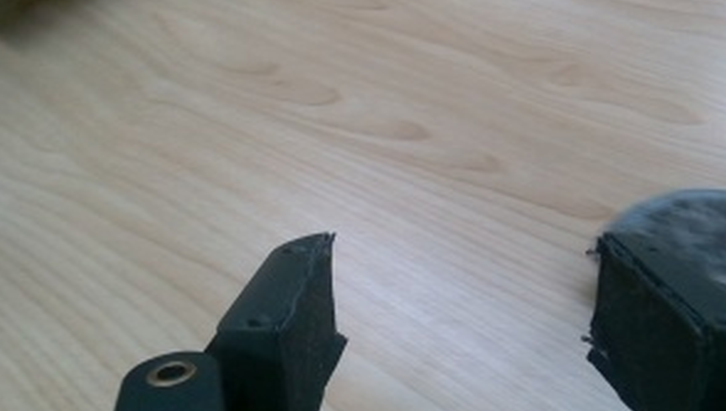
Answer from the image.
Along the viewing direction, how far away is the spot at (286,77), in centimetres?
27.3 centimetres
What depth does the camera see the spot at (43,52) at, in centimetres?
33.0 centimetres
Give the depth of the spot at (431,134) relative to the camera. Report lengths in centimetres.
23.2 centimetres
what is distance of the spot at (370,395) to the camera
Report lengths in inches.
6.9 inches
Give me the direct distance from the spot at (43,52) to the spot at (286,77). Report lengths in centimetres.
15.6 centimetres
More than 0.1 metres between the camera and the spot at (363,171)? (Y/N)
Y
